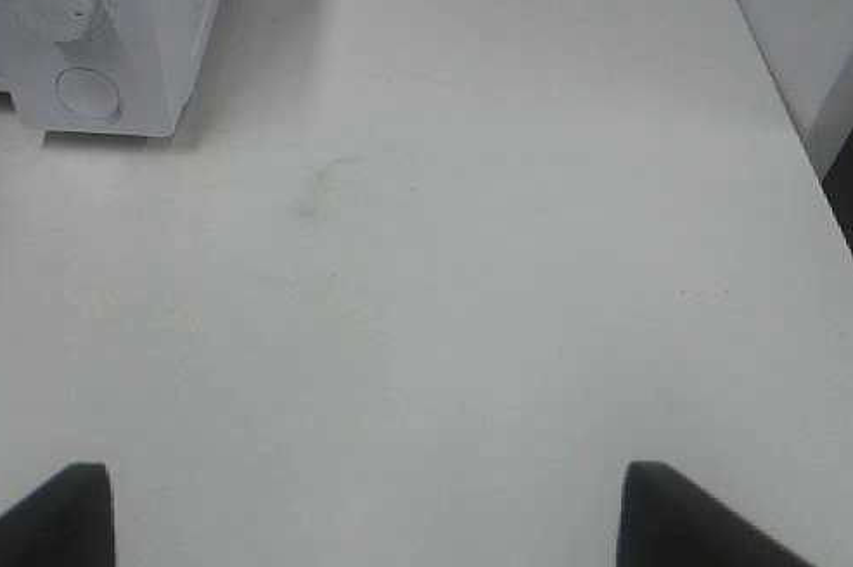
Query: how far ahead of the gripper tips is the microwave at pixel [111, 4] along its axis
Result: 383 mm
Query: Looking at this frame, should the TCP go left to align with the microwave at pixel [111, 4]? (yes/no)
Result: yes
